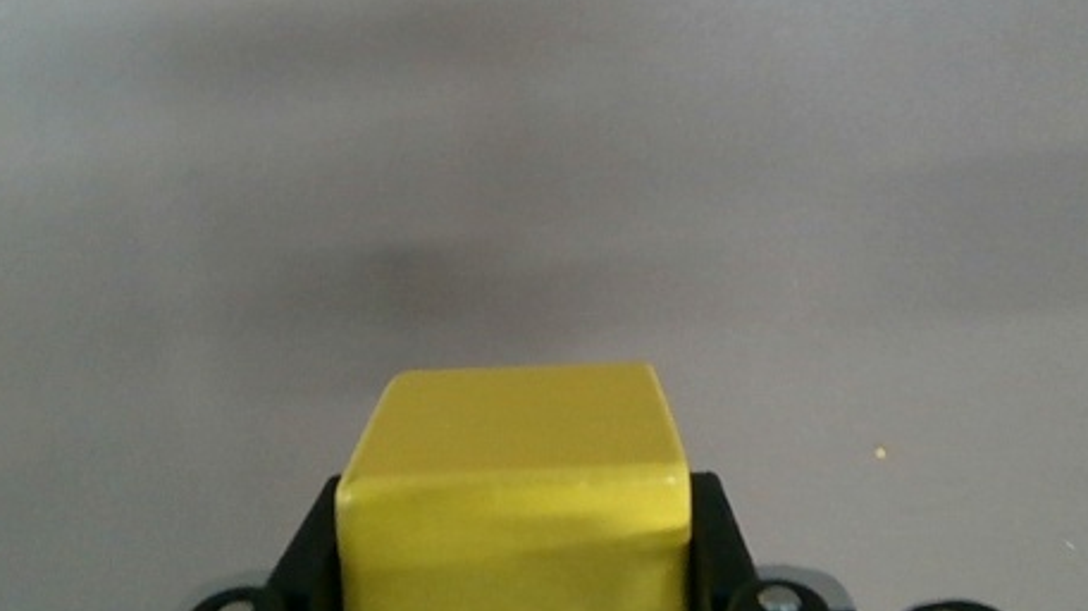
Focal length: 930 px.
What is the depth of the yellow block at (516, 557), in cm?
13.3
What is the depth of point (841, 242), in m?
0.31
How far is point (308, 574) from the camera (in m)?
0.13
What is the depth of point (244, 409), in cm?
33.2
